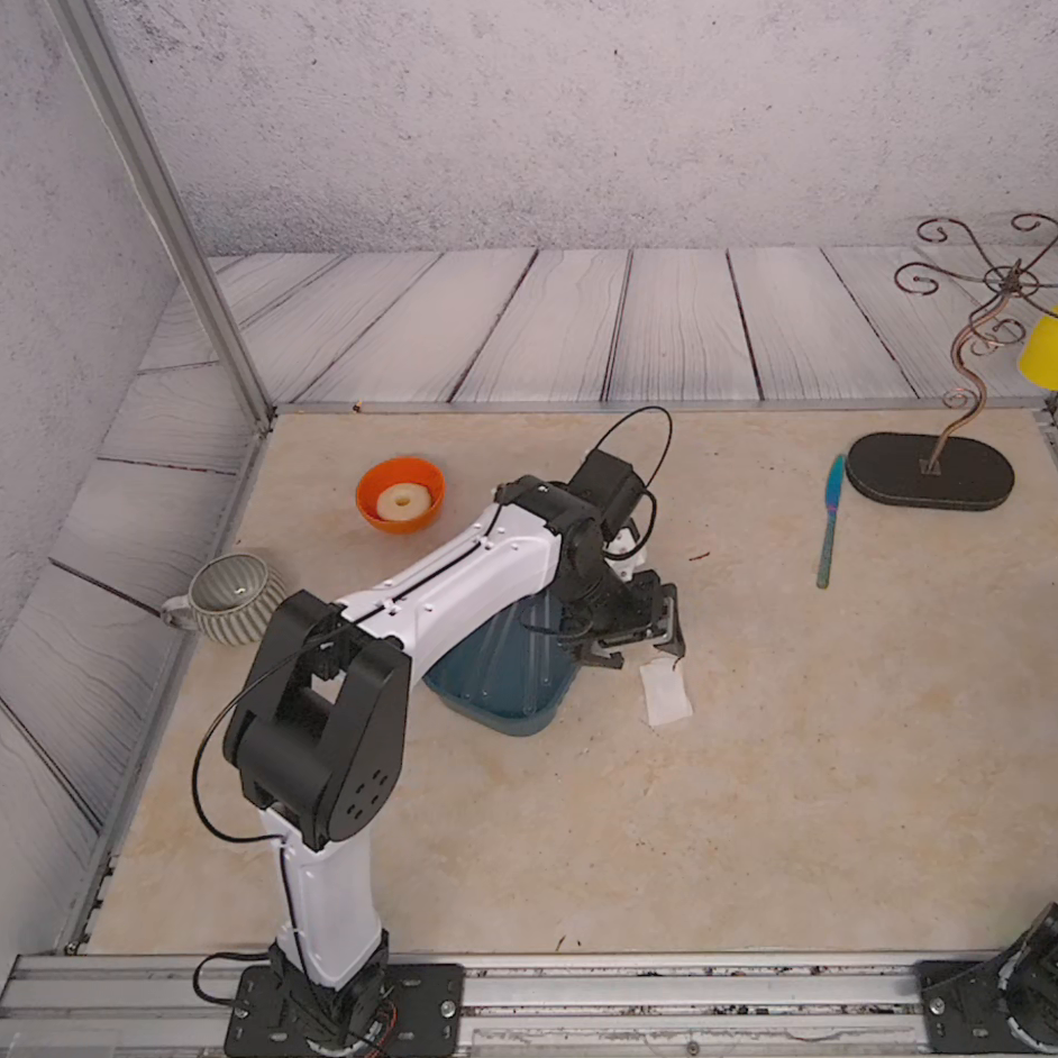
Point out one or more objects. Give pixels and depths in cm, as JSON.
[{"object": "white wiping cloth", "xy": [664, 693], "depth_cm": 92.9}, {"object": "grey striped ceramic mug", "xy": [217, 603], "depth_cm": 100.8}, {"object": "cream ring donut", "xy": [397, 501], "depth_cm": 107.7}, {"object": "aluminium front rail", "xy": [54, 1009], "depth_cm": 75.6}, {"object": "black metal scroll stand", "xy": [942, 470], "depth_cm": 113.3}]
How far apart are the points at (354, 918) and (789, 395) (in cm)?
90.1
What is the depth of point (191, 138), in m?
0.961
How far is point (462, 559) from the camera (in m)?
0.585
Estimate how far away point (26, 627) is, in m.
0.778
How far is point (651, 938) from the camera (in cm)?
79.1
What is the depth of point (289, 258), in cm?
108.6
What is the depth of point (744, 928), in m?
0.794
